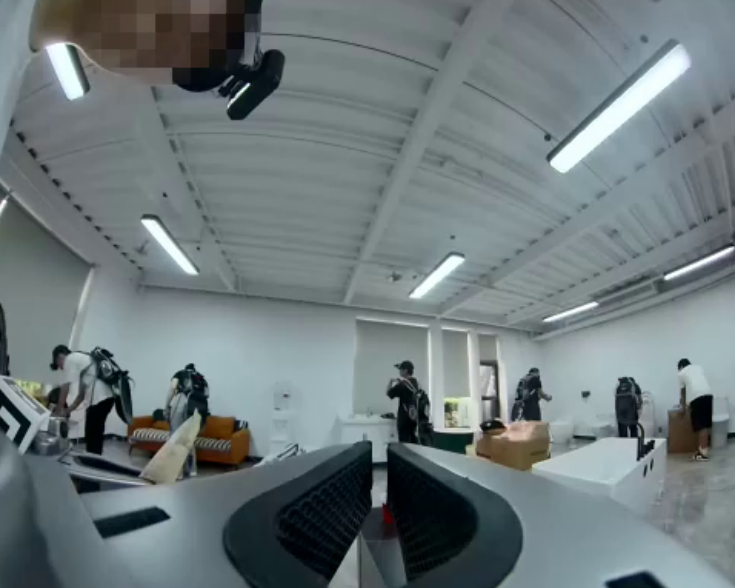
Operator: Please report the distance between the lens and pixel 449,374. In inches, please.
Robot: 167.7 in
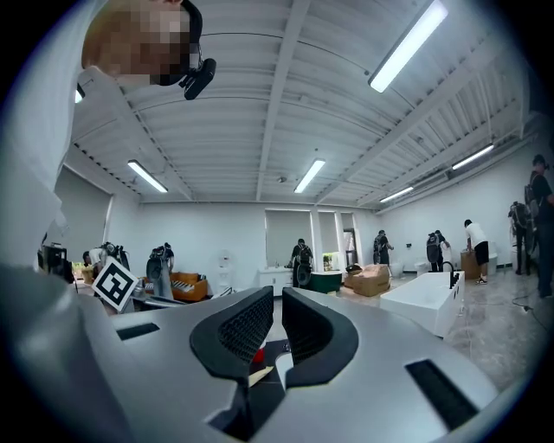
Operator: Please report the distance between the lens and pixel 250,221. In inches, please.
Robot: 143.9 in
